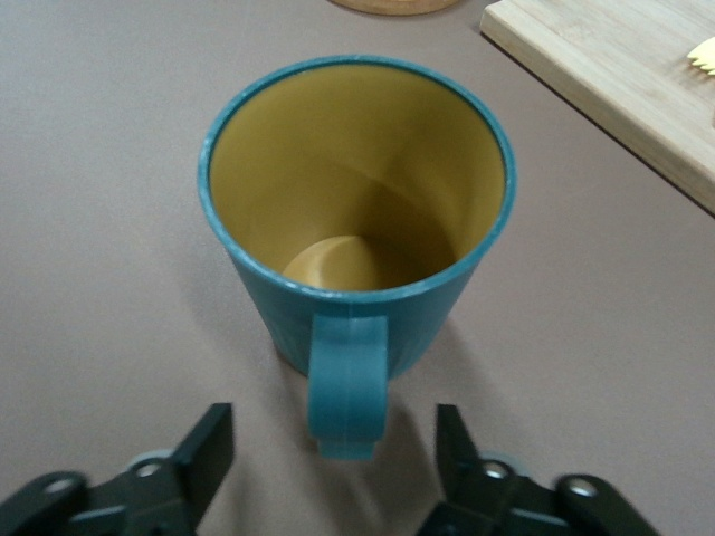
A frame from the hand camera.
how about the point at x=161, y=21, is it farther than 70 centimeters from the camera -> nope
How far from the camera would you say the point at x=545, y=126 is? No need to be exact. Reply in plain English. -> Estimated at 26 centimeters.
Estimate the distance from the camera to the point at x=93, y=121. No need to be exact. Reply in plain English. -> Roughly 25 centimeters.
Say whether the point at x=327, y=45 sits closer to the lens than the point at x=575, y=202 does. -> nope
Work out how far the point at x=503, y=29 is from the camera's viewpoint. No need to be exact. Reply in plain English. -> 29 centimeters or so.
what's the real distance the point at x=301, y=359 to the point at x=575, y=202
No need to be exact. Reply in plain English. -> I get 17 centimeters.
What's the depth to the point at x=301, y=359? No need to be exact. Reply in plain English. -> I'd estimate 15 centimeters.
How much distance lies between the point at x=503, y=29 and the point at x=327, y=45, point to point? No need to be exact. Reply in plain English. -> Estimated: 12 centimeters.
